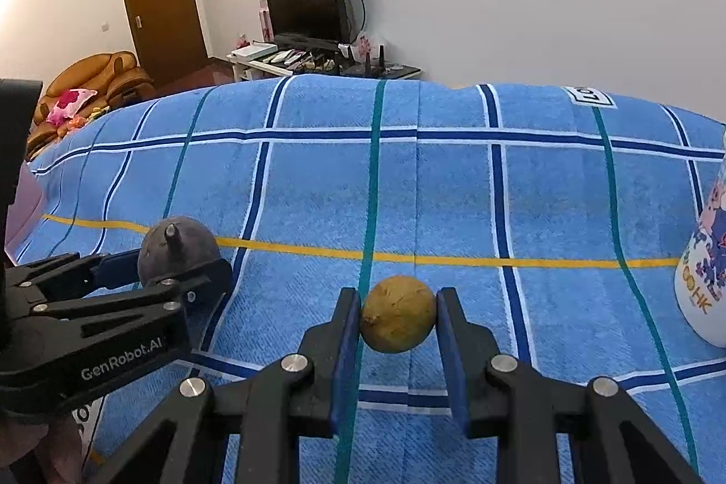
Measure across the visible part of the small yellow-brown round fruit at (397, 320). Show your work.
Real span: about 2.7 cm
Edge pixels: (397, 275), (397, 352)
Span in the image = 352 - 275 = 77 px
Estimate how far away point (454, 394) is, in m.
0.079
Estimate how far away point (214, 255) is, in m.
0.165
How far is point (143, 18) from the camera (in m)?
2.647
